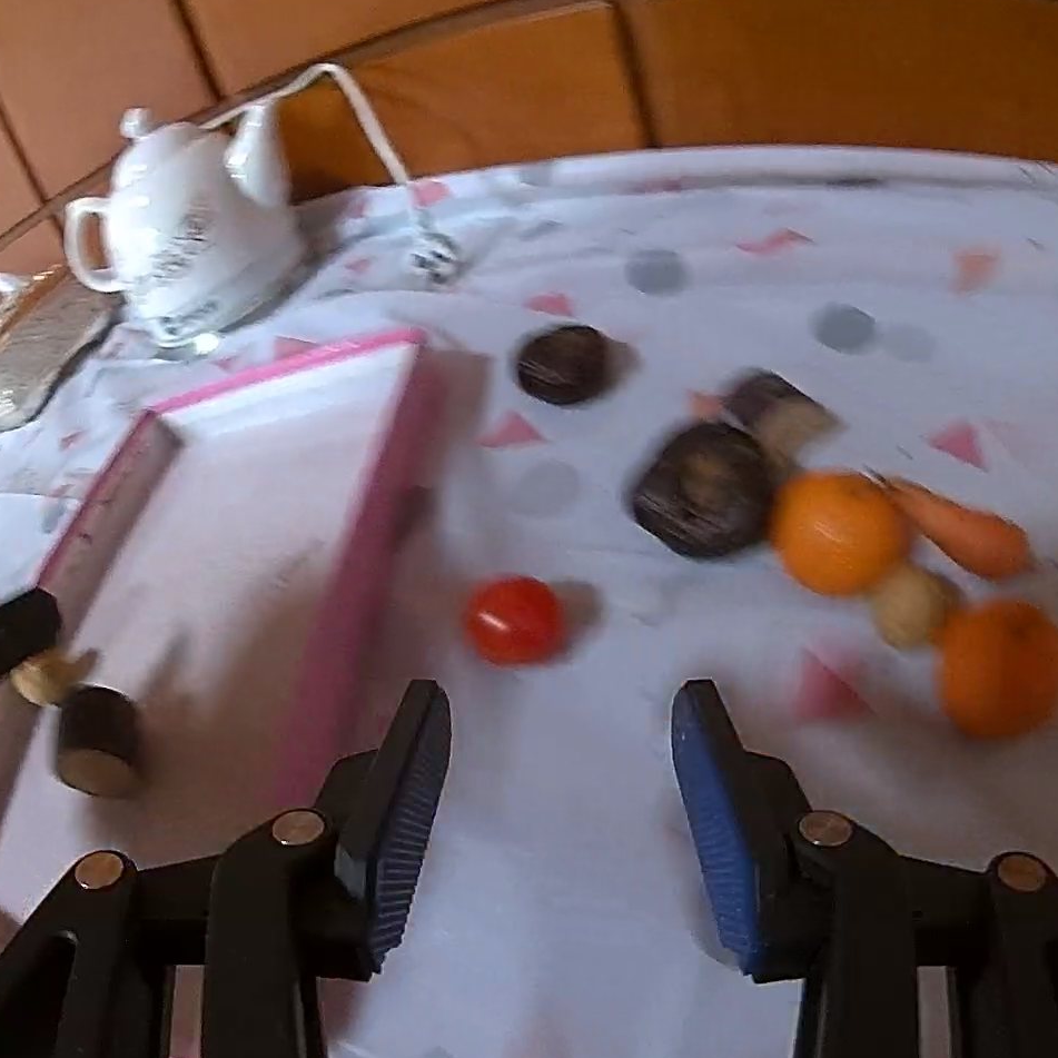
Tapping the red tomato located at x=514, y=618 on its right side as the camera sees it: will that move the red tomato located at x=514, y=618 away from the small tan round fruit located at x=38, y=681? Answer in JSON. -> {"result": "no"}
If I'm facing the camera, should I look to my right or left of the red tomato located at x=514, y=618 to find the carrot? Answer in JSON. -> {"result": "left"}
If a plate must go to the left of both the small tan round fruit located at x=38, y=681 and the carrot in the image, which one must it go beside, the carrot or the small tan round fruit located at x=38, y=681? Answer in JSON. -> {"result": "the small tan round fruit"}
